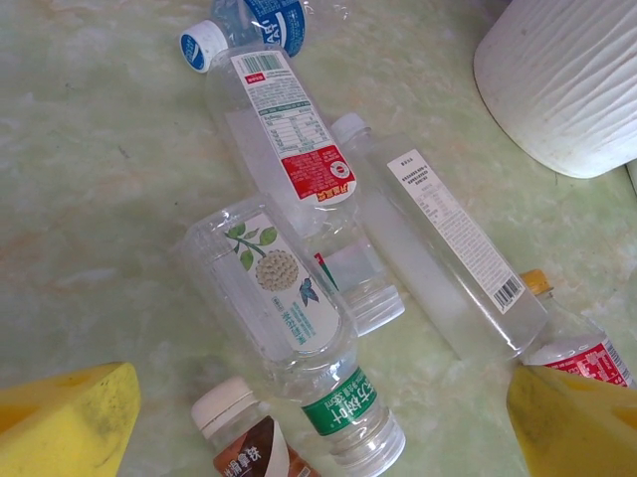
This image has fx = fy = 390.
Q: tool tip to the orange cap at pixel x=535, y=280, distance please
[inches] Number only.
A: 10.3
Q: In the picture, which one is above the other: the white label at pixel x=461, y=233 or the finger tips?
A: The white label at pixel x=461, y=233
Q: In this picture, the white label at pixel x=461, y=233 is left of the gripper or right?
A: right
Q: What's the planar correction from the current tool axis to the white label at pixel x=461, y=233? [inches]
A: 3.7 to the right, 2.1 down
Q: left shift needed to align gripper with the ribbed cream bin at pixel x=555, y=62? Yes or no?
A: No
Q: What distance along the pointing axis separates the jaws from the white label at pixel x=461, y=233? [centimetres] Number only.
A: 16.7
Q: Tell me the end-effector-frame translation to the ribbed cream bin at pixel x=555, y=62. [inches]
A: 8.4 to the right, 1.6 up, 13.0 forward
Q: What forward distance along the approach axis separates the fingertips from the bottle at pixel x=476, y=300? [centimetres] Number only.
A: 13.7
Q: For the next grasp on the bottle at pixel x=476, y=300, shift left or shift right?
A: right
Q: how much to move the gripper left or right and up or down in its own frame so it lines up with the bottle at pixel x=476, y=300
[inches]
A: 3.9 to the right, 3.5 down
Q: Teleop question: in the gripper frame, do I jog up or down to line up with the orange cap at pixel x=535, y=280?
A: down
